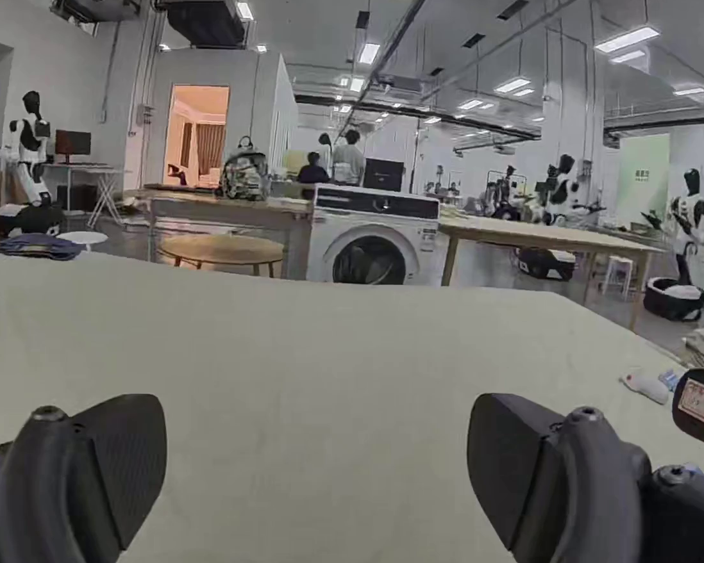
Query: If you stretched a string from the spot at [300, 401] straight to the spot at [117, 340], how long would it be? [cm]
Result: 35.7 cm
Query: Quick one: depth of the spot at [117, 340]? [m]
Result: 0.579 m
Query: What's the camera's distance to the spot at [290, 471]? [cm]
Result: 40.1 cm
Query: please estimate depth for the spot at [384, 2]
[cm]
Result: 649.8 cm
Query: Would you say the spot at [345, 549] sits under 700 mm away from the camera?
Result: Yes
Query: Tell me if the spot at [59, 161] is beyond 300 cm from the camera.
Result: Yes
